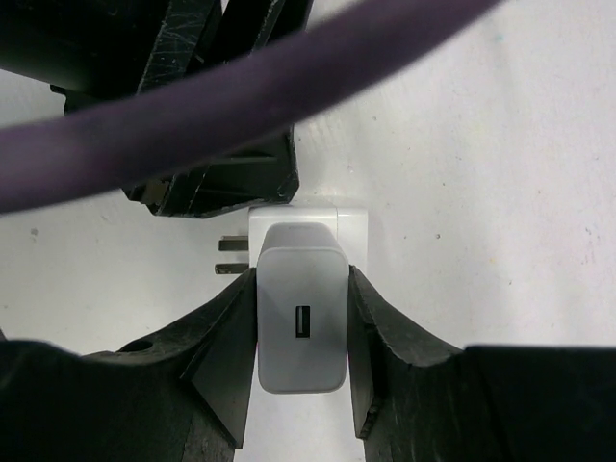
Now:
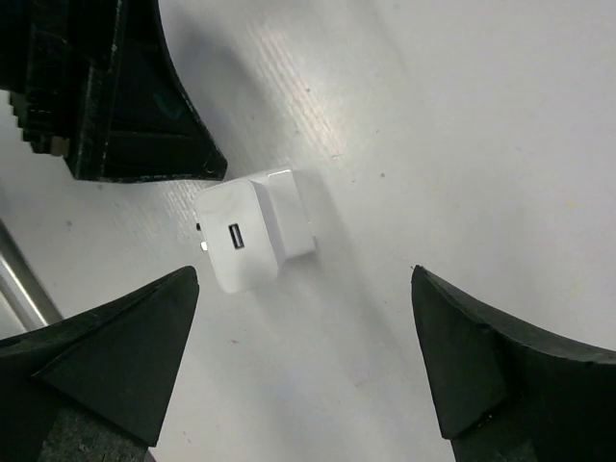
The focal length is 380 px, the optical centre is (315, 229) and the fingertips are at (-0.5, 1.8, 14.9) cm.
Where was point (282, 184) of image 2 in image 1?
[352, 232]
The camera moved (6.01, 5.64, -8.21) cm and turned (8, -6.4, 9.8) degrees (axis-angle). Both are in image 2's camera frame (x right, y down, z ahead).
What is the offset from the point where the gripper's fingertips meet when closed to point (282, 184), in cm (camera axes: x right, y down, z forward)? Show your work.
Match in image 1: (352, 232)
Lens distortion: small
Corrected for the turn = (352, 232) rotated by (-8, 6.4, -9.8) degrees = (401, 276)
Shift in x = 401 - 282 = 119 px
Pixels from centre = 401 - 315 = 86 px
Depth = (focal length * move right - pixels from centre * move ahead) / shift = (380 * 6.01 - 86 * (-8.21)) / 119 = (2283.8 - (-706.06)) / 119 = 2989.86 / 119 = 25.1 cm
Right of the camera = (x - centre x) * depth / focal length = (282 - 315) * 25.1 / 380 = -2.2 cm
Down from the camera = (y - centre y) * depth / focal length = (184 - 229) * 25.1 / 380 = -3.0 cm
From the fingertips = (right, down, depth) - fingertips = (-2.2, -3.0, 25.1) - (-0.5, 1.8, 14.9) = (-1.7, -4.8, 10.2) cm
Would closing now pinch that exact spot? no
